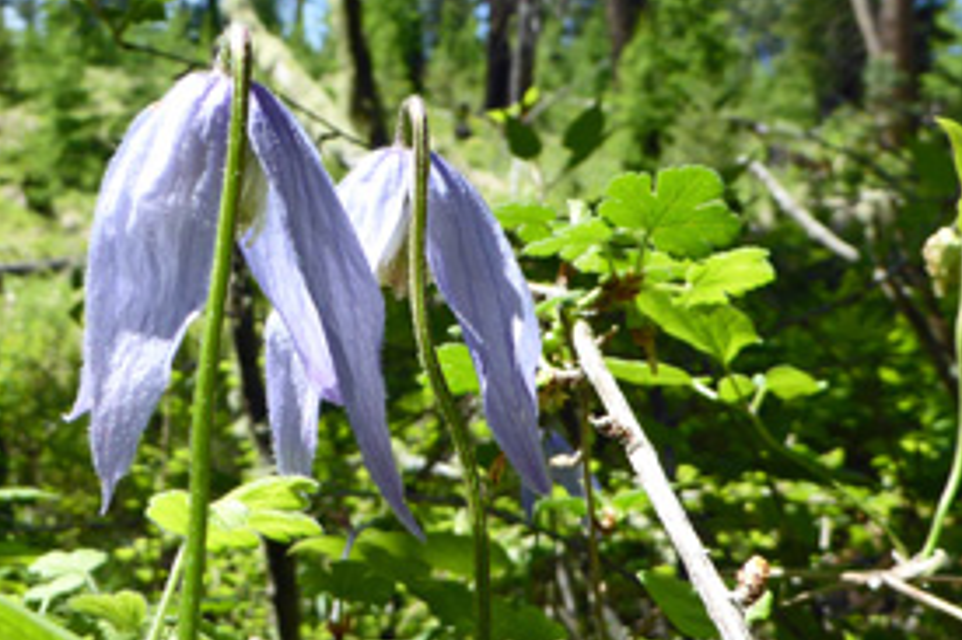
Q1. How far apart, point to point, are the green stem at <481, 582> and the curved flower stem at <197, 526> in metres? A rough figure will do. Number only.
A1. 0.05

Q2. how far between the spot at pixel <358, 326> and the clematis flower at <180, 281>
(in metres) A rough figure will do. Number only.
A2. 0.02

Q3. What's the range from the camera to the clematis flower at <180, 281> in metres? A rough figure will do. Number only.
A3. 0.23

